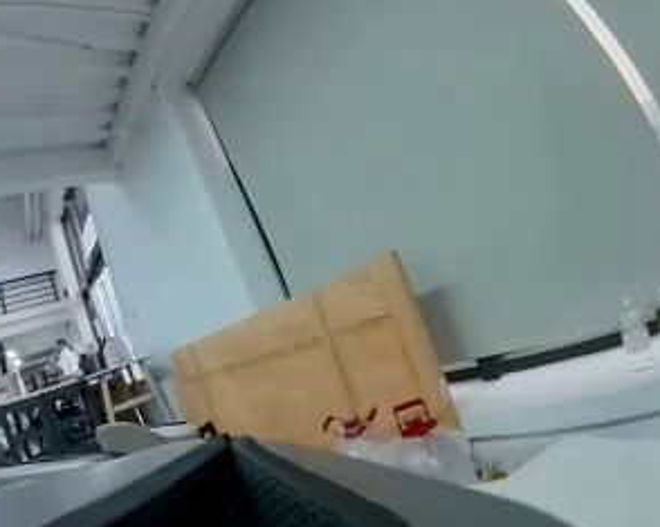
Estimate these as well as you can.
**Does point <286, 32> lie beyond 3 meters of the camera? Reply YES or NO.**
NO.

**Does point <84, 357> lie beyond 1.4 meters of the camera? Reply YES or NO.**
YES.

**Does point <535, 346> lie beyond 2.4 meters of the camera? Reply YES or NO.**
NO.

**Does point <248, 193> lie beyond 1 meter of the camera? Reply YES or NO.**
YES.

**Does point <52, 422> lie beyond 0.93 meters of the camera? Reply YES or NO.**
YES.

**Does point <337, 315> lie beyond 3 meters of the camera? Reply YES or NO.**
NO.

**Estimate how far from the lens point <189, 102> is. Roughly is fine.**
Around 2.2 meters.

